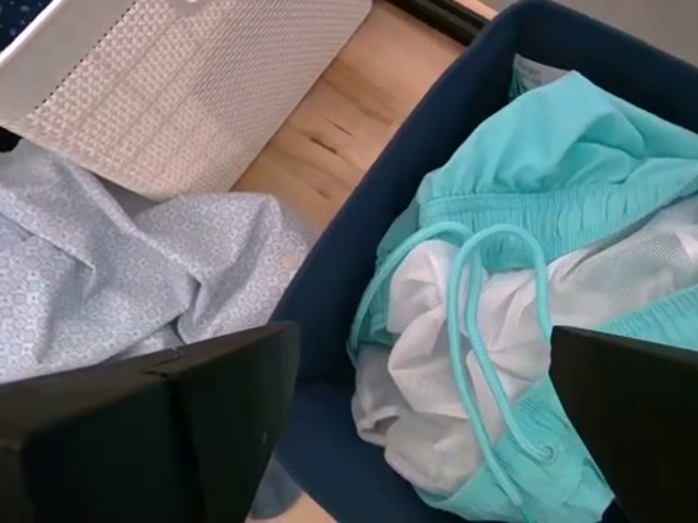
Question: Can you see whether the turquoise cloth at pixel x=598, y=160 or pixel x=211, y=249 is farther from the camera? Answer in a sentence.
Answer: As for the turquoise cloth at pixel x=598, y=160 and pixel x=211, y=249, the farther away is pixel x=211, y=249.

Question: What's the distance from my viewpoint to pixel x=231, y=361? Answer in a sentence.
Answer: The range from the camera to pixel x=231, y=361 is 7.7 cm.

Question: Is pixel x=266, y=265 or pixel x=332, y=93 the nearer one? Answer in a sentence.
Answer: The nearer to the camera, of pixel x=266, y=265 and pixel x=332, y=93, is pixel x=266, y=265.

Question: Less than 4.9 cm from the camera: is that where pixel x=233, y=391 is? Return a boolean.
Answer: false

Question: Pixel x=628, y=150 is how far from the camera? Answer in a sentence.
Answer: Seen from the camera, pixel x=628, y=150 lies at a depth of 26.0 cm.

